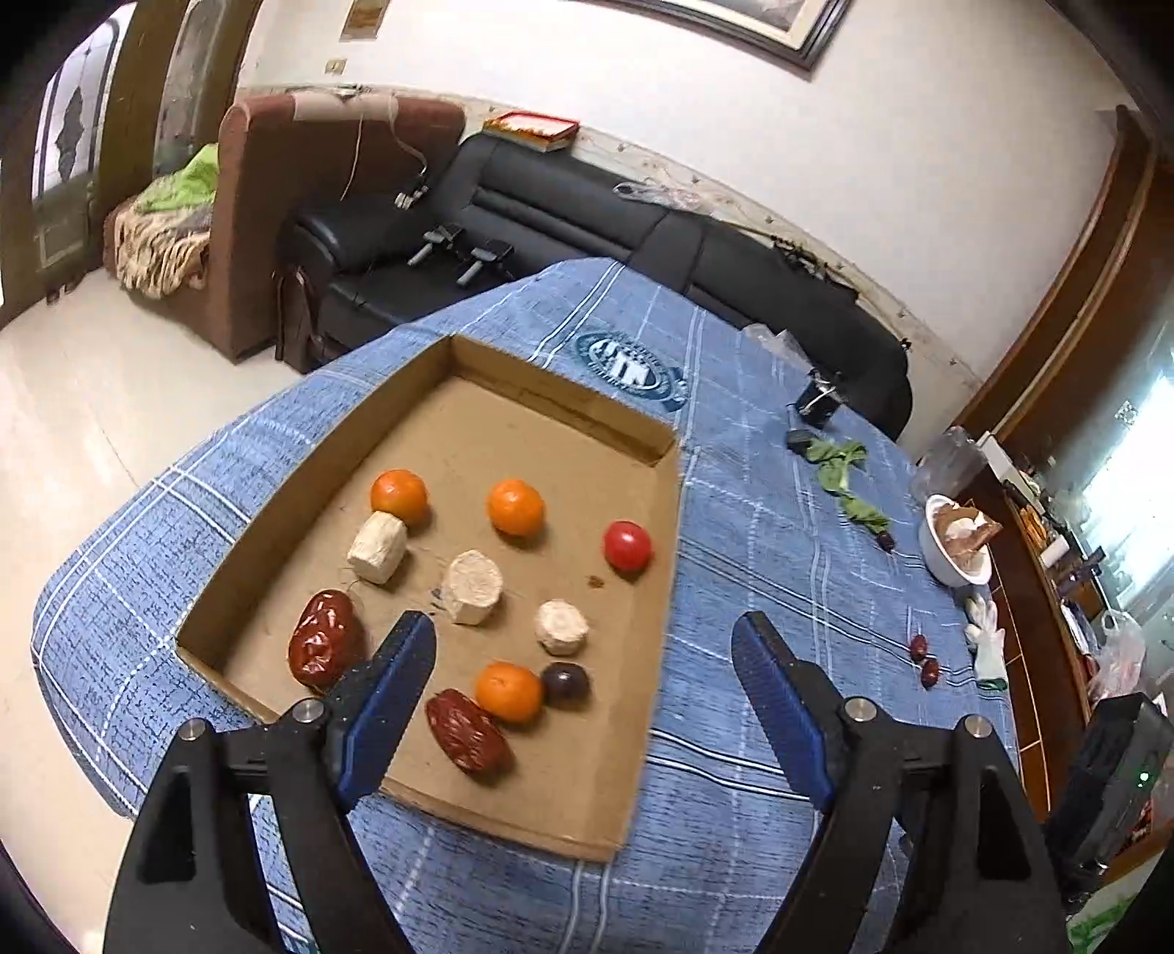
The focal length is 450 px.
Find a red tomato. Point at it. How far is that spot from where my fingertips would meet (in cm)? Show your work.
Where the fingertips would meet: pixel (583, 611), depth ≈ 13.1 cm
Red tomato: pixel (628, 547), depth ≈ 27.9 cm
Forward = object depth - fingertip depth = 27.9 - 13.1 = 14.8 cm
Right of the fingertips ≈ 2.7 cm
Down from the fingertips ≈ -0.2 cm
Total distance = √(forward² + right² + down²) = √(14.8² + 2.7² + (-0.2)²) = 15.0 cm
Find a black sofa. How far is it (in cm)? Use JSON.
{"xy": [588, 213], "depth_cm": 124.3}
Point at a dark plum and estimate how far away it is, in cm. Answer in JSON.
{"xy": [566, 682], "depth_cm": 20.5}
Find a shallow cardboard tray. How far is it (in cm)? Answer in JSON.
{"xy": [661, 565], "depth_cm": 27.1}
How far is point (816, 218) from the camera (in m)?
1.211
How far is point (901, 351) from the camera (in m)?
1.188
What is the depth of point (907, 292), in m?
1.214
